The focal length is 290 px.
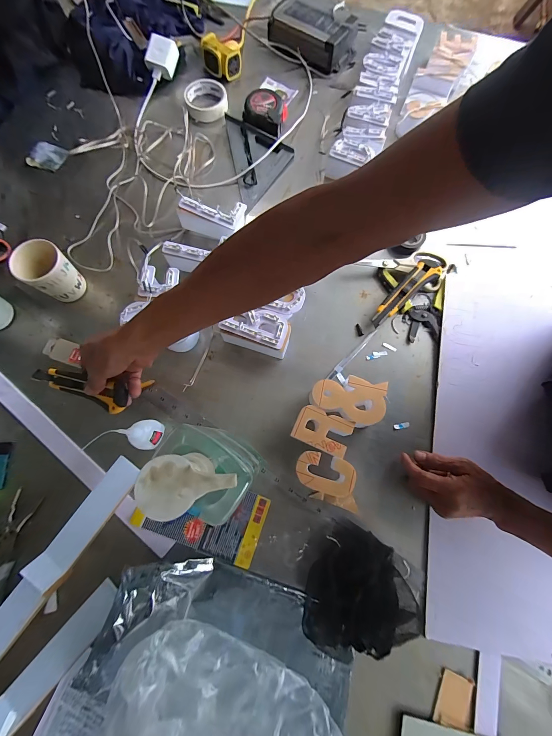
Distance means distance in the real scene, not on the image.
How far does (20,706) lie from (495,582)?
0.656 m

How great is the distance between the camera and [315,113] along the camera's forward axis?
641mm

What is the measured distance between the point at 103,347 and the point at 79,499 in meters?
0.239

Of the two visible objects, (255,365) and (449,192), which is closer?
(449,192)

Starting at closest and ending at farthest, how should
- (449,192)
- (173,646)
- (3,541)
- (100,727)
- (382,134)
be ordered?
(449,192)
(173,646)
(100,727)
(3,541)
(382,134)

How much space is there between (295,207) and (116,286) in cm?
42.5

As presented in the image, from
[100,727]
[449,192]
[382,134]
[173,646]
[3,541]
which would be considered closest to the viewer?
[449,192]

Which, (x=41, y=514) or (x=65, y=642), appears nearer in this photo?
(x=65, y=642)

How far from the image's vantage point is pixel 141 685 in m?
0.287

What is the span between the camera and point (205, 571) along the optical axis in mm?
398

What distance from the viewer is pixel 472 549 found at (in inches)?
18.69

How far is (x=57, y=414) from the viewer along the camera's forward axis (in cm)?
47.1

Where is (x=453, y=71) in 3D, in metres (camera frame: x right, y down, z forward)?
(0.381, -0.638, 0.618)

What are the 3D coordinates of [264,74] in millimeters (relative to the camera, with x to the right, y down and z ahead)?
(-26, -681, 667)

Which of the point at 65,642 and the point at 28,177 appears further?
the point at 28,177

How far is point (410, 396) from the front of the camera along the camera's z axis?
0.479 metres

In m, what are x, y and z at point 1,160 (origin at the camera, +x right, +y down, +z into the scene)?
(-0.557, -0.421, 0.582)

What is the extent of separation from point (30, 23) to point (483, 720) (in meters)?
1.434

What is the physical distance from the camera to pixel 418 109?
584mm

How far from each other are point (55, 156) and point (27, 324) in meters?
0.370

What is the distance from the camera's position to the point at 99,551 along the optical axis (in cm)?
43.9

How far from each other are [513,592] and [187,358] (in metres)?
0.626

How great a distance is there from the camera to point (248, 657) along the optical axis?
330 millimetres
